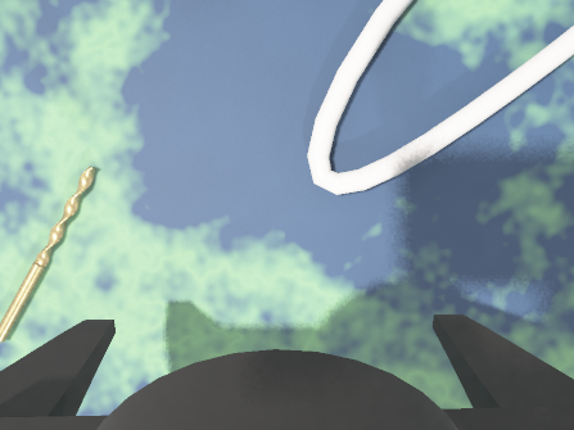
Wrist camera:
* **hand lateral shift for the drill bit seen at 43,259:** 0.071 meters left
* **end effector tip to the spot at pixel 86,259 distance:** 0.069 meters
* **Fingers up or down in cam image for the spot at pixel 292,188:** up
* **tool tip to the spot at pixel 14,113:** 0.105 meters
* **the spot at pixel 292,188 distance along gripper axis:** 0.038 meters
